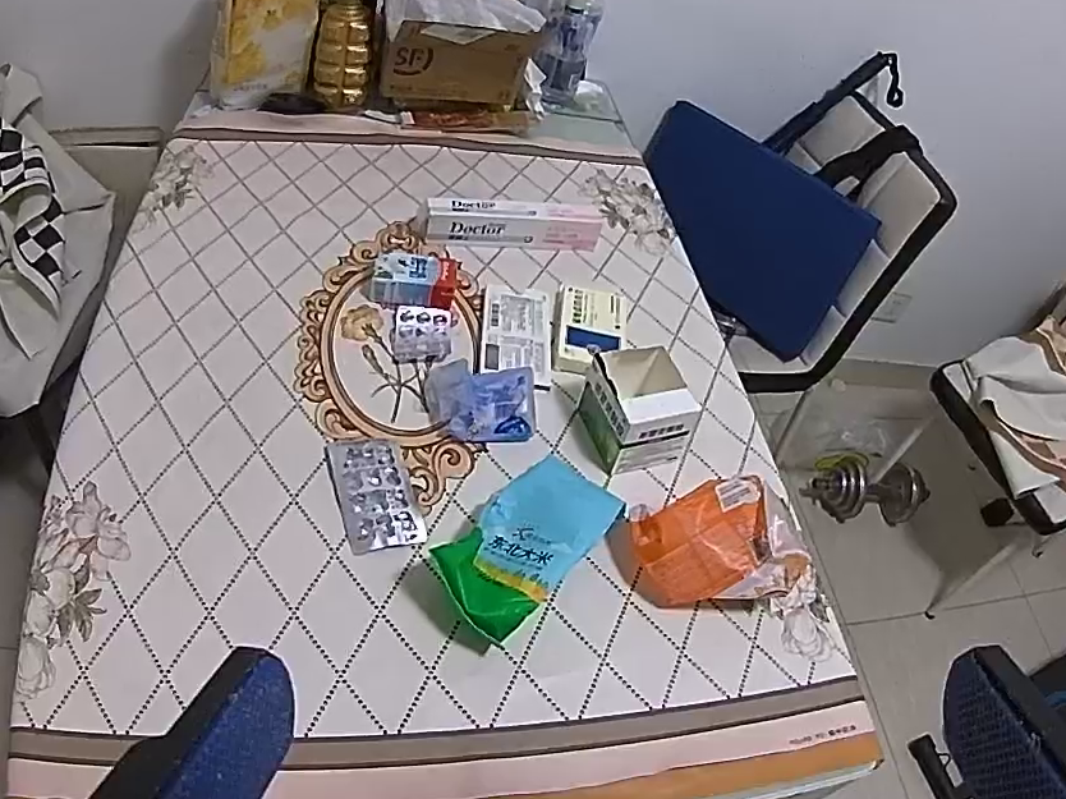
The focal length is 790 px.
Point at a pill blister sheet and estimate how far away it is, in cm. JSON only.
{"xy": [373, 499], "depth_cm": 62.4}
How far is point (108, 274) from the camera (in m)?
1.051
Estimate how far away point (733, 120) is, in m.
1.393
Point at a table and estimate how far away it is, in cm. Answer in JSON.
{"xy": [203, 574], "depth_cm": 53.3}
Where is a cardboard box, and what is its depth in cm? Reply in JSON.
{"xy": [456, 44], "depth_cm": 94.8}
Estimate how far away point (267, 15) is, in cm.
87.9
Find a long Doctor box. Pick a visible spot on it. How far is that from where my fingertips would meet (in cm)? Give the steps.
Where the fingertips would meet: pixel (618, 628), depth ≈ 13.1 cm
Long Doctor box: pixel (513, 221), depth ≈ 88.4 cm
Forward = object depth - fingertip depth = 88.4 - 13.1 = 75.3 cm
Right of the fingertips ≈ -12.3 cm
Down from the fingertips ≈ -26.9 cm
Straight-line distance = √(forward² + right² + down²) = √(75.3² + (-12.3)² + (-26.9)²) = 80.9 cm
